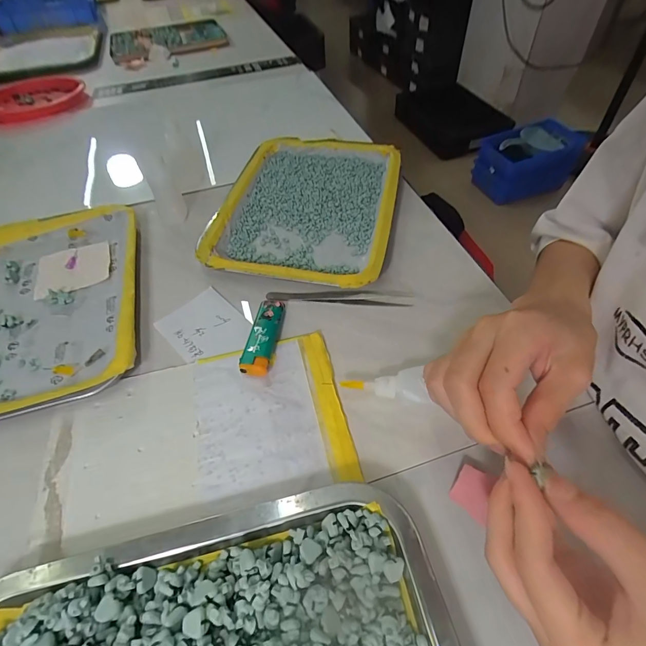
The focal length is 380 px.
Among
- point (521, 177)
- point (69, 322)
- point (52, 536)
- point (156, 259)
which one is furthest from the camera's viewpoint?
point (521, 177)

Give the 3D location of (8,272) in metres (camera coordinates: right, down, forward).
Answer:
(-0.327, -0.053, 0.397)

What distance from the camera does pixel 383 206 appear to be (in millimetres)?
420

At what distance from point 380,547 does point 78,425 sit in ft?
0.775

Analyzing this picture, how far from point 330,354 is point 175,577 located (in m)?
0.182

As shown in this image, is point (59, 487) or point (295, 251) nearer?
point (59, 487)

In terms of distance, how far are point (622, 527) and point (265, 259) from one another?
0.337 metres

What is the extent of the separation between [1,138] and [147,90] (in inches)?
10.45

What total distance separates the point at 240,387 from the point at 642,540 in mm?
246

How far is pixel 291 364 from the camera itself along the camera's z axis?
0.312 metres

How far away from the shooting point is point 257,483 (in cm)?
25.5

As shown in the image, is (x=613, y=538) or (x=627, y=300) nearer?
(x=613, y=538)

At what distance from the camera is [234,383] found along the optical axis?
302 millimetres

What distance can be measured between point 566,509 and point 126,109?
2.976ft

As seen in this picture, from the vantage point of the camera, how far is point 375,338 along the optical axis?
0.331m

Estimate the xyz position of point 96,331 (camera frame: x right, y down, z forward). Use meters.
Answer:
(-0.205, 0.008, 0.346)

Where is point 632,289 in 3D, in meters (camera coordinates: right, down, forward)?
(0.211, -0.023, 0.260)

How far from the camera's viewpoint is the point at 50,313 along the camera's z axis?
36.6 centimetres

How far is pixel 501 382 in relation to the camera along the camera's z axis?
0.621 ft

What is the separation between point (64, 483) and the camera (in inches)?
10.34

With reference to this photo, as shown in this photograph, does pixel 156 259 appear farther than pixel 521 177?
No

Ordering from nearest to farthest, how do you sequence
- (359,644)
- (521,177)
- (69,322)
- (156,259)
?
(359,644) → (69,322) → (156,259) → (521,177)

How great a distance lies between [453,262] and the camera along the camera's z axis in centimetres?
39.3
